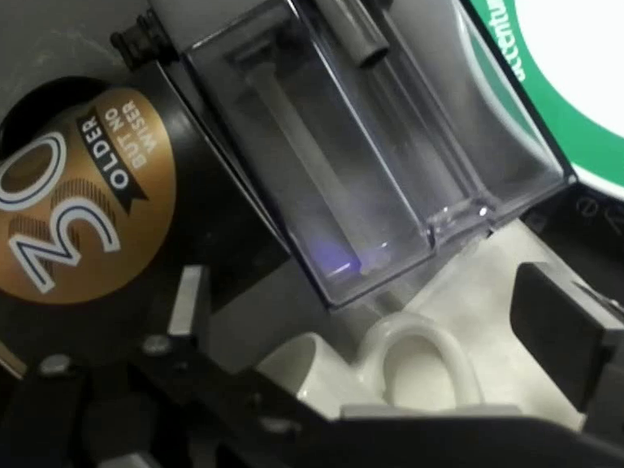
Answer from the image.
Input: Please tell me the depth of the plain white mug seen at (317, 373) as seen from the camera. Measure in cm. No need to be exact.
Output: 19 centimeters
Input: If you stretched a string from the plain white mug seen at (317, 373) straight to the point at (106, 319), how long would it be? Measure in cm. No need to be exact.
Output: 7 centimeters
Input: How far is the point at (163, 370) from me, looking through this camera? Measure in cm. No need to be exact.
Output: 10 centimeters
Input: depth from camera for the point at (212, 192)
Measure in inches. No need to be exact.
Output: 6 inches
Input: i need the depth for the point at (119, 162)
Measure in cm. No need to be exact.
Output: 16 centimeters
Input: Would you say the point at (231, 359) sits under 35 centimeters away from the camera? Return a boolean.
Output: true
